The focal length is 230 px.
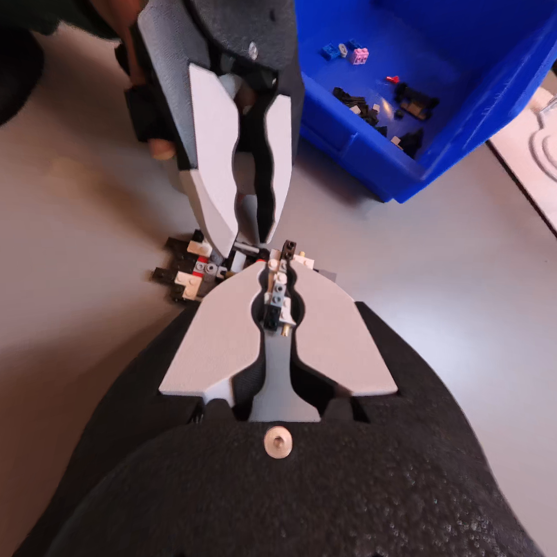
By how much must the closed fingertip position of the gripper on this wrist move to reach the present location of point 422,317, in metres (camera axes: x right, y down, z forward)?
(0.120, 0.040, 0.050)

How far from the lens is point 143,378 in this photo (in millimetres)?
66

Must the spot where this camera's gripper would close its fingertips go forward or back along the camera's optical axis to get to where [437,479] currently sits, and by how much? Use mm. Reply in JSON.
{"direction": "back", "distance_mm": 100}

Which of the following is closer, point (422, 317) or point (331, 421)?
point (331, 421)

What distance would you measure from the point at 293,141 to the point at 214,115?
0.063m

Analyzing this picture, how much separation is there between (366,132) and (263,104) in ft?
0.267

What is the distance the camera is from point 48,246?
0.522 ft

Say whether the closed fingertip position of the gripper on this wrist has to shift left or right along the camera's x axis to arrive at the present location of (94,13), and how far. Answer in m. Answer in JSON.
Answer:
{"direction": "left", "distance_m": 0.103}

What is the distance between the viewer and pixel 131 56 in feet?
0.348

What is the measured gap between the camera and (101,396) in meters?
0.141

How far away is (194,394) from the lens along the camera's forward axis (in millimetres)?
63

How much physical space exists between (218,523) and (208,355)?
4.0 cm

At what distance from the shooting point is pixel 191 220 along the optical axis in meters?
0.183

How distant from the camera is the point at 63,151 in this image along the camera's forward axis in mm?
180

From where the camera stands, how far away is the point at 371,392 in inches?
2.49

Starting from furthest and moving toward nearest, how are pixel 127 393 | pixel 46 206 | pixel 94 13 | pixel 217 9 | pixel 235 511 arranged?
pixel 46 206, pixel 94 13, pixel 217 9, pixel 127 393, pixel 235 511

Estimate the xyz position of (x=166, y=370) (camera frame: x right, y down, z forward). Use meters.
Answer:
(-0.033, 0.027, 0.069)

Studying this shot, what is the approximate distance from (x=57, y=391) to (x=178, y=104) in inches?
6.69

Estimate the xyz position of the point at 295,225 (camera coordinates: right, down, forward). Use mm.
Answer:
(14, -45, 198)

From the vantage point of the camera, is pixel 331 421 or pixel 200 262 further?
pixel 200 262

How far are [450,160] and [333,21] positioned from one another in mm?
269

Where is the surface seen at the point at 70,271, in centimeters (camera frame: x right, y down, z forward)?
(-14.0, -0.4, 15.7)

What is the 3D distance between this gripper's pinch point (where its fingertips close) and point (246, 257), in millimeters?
37

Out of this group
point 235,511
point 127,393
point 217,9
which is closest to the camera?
point 235,511

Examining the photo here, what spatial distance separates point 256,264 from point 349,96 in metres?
0.234

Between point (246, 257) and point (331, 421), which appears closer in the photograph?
point (331, 421)

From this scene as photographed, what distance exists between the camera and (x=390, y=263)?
204mm
